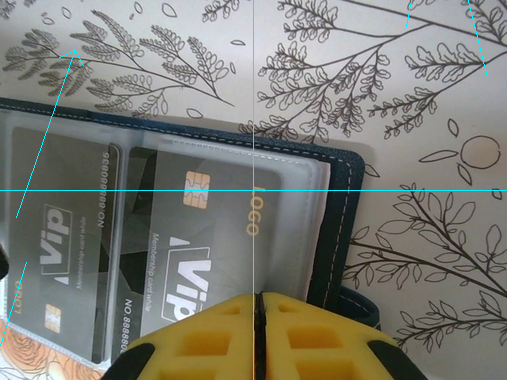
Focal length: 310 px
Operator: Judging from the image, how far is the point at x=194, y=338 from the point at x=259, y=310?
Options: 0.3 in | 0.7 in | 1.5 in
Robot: 0.7 in
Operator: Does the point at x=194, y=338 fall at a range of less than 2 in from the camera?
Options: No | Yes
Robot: No
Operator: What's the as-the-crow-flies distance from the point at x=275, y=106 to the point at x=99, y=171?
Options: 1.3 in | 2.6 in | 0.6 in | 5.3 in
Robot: 2.6 in
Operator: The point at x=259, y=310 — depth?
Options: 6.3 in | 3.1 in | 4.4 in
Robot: 3.1 in
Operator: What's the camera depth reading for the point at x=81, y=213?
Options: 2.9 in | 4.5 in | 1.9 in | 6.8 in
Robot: 4.5 in
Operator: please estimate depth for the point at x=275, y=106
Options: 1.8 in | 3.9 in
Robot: 3.9 in
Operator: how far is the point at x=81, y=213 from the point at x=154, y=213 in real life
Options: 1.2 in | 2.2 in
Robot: 1.2 in
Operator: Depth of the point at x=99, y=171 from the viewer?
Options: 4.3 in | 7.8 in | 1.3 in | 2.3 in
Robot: 4.3 in
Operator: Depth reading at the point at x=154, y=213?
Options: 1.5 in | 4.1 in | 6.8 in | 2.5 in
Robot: 4.1 in
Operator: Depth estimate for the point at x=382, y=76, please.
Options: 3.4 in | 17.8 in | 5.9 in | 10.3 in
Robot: 3.4 in
